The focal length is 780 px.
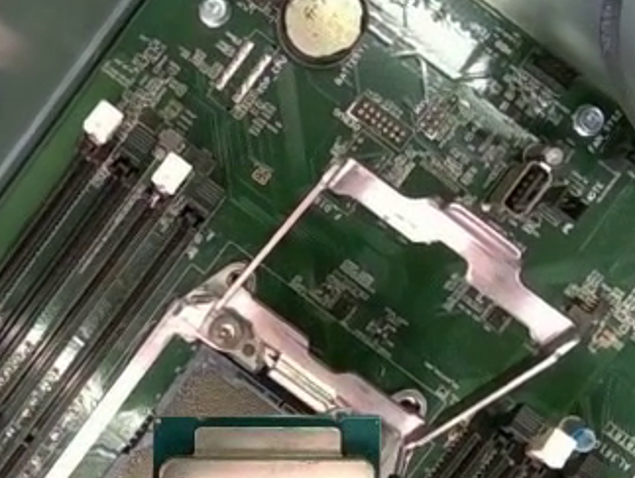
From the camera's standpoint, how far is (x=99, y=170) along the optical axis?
0.650 ft

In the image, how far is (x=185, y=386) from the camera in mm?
202

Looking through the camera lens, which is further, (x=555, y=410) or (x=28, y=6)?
(x=555, y=410)

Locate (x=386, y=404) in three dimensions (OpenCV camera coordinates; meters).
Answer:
(0.017, 0.041, 0.196)

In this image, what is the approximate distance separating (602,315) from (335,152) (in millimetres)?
83

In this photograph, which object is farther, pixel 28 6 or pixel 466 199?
pixel 466 199

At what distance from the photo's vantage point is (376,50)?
207mm

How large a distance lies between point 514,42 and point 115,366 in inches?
5.33

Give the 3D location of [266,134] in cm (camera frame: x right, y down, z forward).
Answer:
(-1.4, -2.7, 20.5)

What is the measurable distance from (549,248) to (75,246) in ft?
0.41

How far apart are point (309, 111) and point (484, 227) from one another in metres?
0.07

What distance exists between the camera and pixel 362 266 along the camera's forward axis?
0.21 meters

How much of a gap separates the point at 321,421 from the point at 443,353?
0.07 metres

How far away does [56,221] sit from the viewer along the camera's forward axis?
7.66 inches

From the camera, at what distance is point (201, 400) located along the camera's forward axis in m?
0.20

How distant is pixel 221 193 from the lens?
0.19m

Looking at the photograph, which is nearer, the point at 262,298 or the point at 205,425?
the point at 205,425

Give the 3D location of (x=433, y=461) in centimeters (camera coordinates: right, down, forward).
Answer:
(3.0, 5.9, 21.3)

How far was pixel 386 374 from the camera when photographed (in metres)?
0.21

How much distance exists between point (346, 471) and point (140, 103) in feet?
0.35

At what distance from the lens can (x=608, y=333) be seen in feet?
0.71
